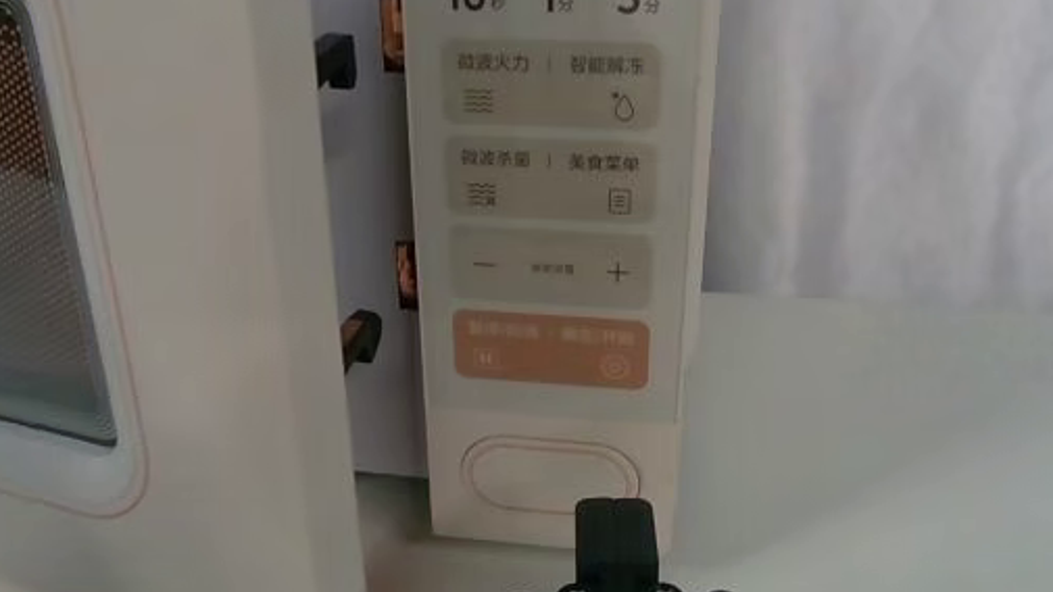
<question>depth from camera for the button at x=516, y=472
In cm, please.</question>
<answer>26.9 cm</answer>
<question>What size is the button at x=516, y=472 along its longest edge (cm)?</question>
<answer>5.8 cm</answer>
